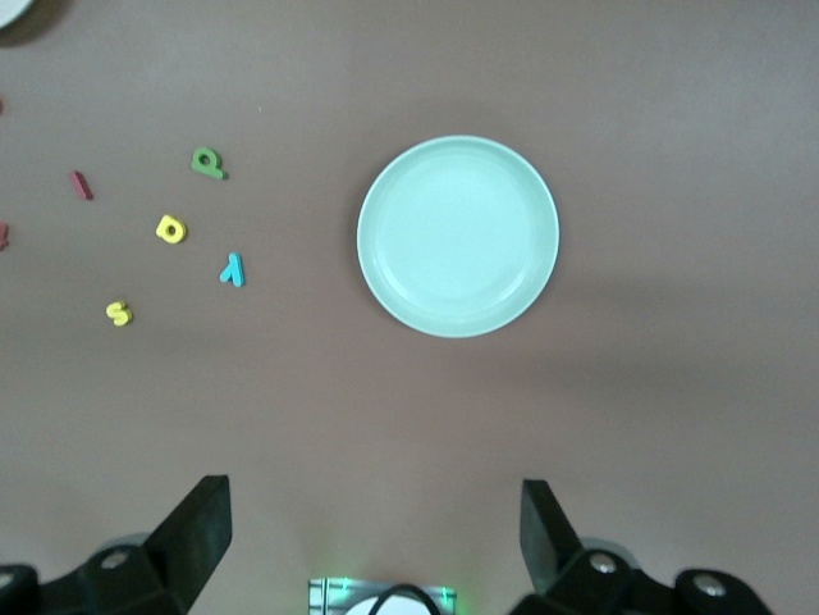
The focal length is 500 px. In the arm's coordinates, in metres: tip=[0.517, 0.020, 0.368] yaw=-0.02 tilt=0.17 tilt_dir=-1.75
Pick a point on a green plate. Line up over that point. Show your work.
Green plate: pixel (457, 237)
Going straight down, the gripper lands at: (408, 268)
Offset right in the image ~ 0.050 m
Offset up in the image ~ 0.031 m
Image right, in the arm's axes = (cos(yaw), sin(yaw)) = (cos(-0.02), sin(-0.02)) = (1.000, -0.020)
Image up, in the arm's axes = (-sin(yaw), cos(yaw)) = (0.020, 1.000)
Move = offset right * image right + offset up * image up = 0.050 * (1.000, -0.020) + 0.031 * (0.020, 1.000) = (0.051, 0.030) m
New position = tip + move = (0.517, 0.020) + (0.051, 0.030) = (0.568, 0.050) m
Distance to move = sqrt(0.051**2 + 0.030**2) = 0.059 m
Lined up before the move (within 0.02 m)? 0.059 >= 0.02, so no
